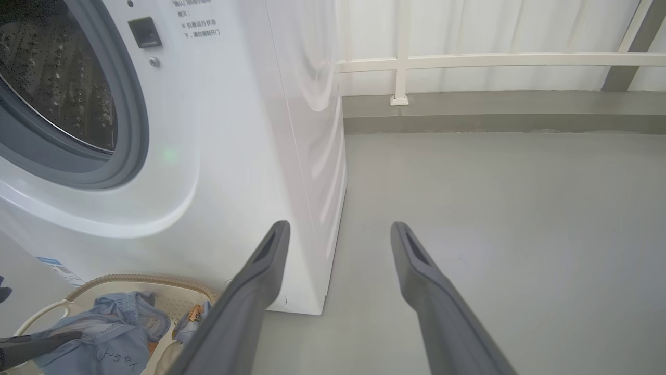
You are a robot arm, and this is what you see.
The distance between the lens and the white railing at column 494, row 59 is 88 cm.
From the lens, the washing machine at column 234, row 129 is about 23 cm away.
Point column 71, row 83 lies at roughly 39 cm from the camera.
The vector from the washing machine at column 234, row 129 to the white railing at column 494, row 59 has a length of 100 cm.
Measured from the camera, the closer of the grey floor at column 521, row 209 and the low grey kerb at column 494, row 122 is the grey floor.
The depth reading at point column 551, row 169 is 71 cm.
